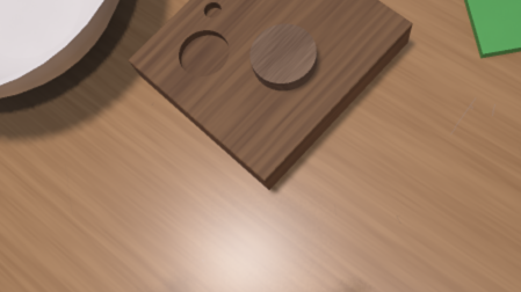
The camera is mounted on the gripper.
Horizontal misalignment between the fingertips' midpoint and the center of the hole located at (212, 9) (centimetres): 18 centimetres
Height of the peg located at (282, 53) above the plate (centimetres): 1 centimetre
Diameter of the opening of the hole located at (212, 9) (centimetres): 1 centimetre
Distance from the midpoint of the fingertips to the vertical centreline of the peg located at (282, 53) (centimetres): 14 centimetres
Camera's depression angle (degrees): 69°
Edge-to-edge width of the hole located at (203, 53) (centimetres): 3 centimetres
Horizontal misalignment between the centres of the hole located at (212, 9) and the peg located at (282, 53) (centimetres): 6 centimetres
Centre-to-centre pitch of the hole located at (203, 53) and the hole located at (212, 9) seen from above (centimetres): 3 centimetres
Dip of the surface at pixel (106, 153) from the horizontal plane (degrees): 0°
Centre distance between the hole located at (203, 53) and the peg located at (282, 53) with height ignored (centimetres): 5 centimetres
